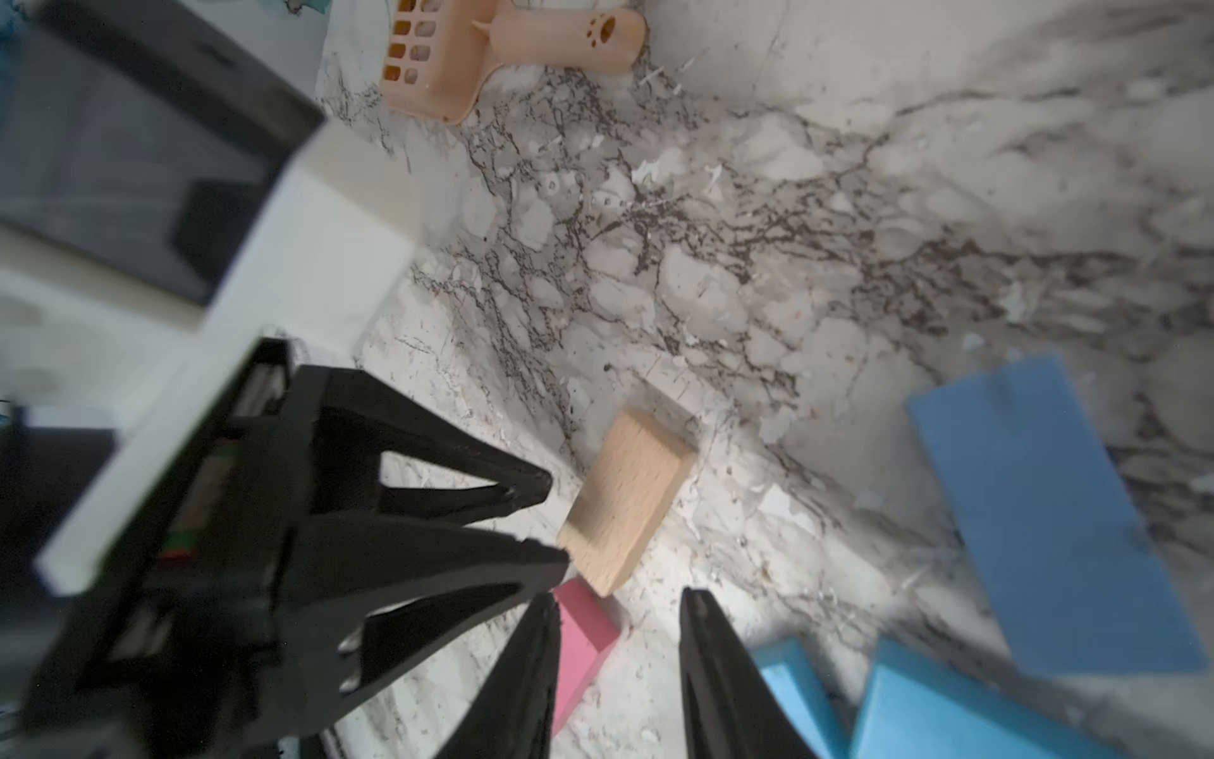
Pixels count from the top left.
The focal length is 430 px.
[request] Quick check: width of the tan block @ (638, 472)? Use centimeters.
[reply] I'd say 3.0 cm.
[request] How long is the tan block @ (638, 472) please? Use centimeters.
[reply] About 6.1 cm, I think.
[request] Which of the light-blue block @ (929, 713) and the tan block @ (638, 472) is at the greater distance from the camera?
[reply] Looks like the tan block.
[request] Compute the depth of the tan slotted scoop @ (453, 40) in camera coordinates. Use centimeters.
[reply] It's roughly 20.8 cm from the lens.
[request] Can you tell how far the pink block @ (588, 628) is from the camera? Use centimeters.
[reply] Around 16.3 cm.
